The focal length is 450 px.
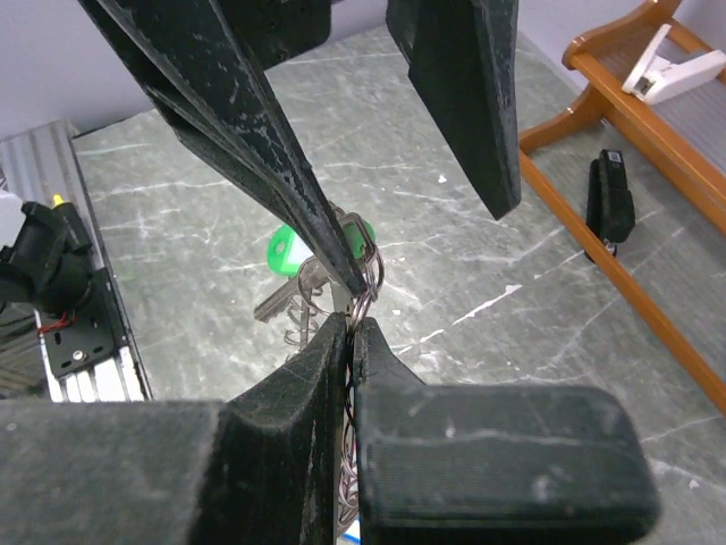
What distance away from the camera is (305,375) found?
9.4 cm

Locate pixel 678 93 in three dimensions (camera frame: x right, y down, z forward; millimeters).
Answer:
(317, -181, 455)

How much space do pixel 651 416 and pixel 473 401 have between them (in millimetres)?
540

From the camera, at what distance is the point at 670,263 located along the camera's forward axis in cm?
55.2

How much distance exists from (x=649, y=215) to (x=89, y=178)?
763mm

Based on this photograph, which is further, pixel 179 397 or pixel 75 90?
pixel 75 90

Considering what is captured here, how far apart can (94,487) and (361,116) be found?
67.5 cm

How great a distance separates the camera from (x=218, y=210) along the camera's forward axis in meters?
0.590

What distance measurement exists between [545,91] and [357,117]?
29.4 cm

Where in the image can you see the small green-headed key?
[286, 251]

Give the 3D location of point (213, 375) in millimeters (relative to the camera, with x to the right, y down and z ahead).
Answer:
(-175, 117, 492)

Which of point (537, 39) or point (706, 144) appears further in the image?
point (537, 39)

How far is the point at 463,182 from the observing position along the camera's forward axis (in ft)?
1.995

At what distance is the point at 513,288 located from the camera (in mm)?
538

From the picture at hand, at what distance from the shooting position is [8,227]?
1.282ft

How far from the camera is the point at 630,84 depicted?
0.445m

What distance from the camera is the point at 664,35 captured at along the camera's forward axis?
46.1cm

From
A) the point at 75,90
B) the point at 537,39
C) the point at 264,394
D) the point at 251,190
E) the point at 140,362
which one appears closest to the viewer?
the point at 264,394
